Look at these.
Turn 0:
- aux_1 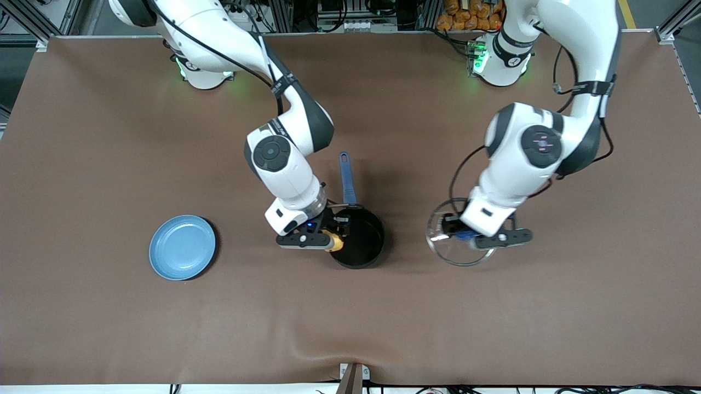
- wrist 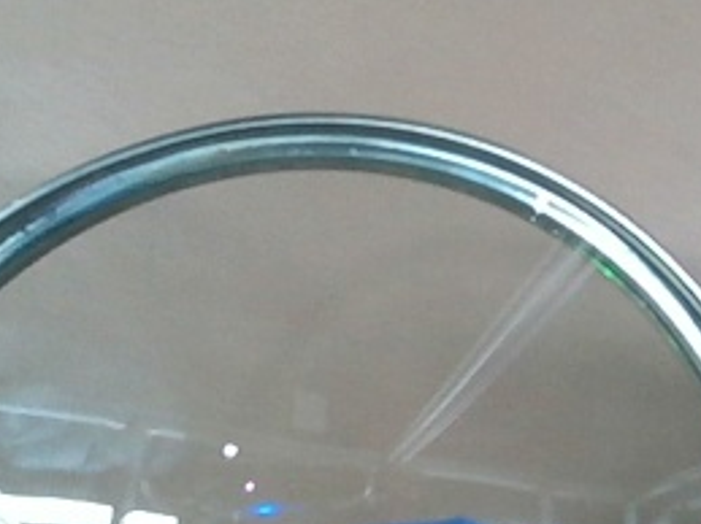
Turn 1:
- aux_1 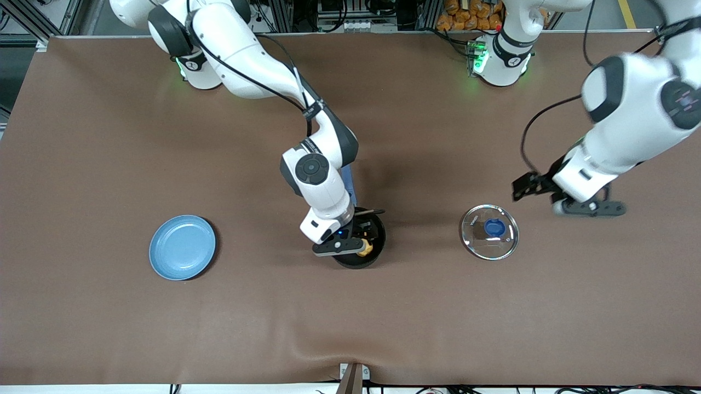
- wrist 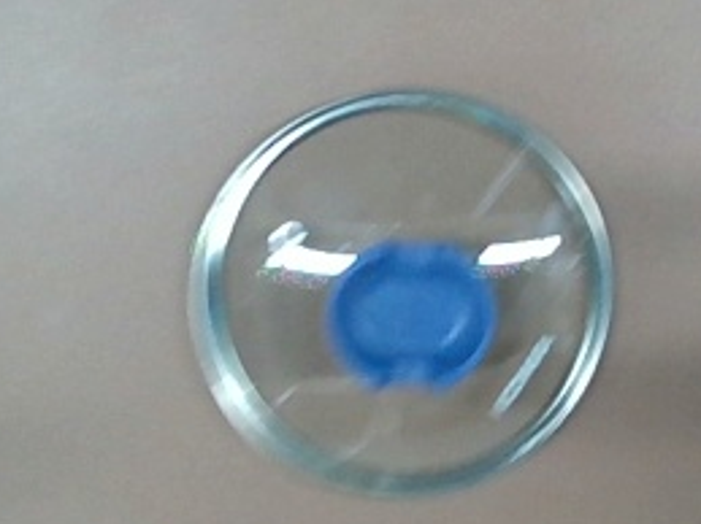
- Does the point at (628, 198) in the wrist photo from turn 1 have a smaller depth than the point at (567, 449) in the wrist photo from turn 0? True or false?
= false
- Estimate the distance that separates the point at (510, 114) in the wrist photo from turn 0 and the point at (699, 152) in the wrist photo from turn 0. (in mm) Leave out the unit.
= 68
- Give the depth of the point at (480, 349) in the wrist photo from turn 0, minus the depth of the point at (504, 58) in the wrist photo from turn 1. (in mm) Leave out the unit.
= -78
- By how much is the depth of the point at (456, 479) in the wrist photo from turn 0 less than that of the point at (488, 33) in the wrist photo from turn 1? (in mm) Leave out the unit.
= 77
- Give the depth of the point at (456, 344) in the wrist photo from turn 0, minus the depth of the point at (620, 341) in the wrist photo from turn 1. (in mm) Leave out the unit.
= -90
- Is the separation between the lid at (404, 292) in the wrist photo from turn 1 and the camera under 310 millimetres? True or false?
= false
